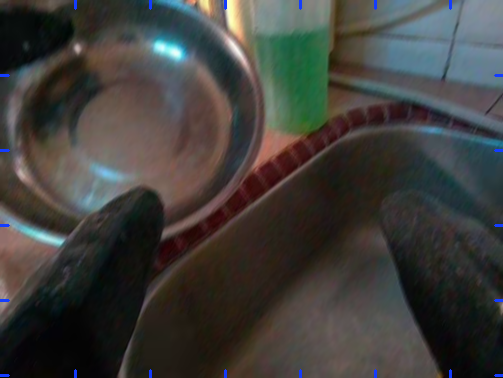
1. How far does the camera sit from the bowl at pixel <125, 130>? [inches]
About 8 in.
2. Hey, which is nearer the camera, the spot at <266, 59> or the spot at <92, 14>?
The spot at <92, 14>.
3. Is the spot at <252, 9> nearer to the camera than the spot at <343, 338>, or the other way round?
The spot at <252, 9>.
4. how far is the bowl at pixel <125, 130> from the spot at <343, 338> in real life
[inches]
About 10 in.
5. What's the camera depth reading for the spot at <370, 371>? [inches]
About 12 in.
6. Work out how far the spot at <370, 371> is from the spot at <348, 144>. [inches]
About 8 in.
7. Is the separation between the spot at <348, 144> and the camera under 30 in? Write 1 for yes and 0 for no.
1
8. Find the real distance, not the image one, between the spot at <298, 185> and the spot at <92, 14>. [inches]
About 7 in.
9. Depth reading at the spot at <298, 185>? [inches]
About 11 in.
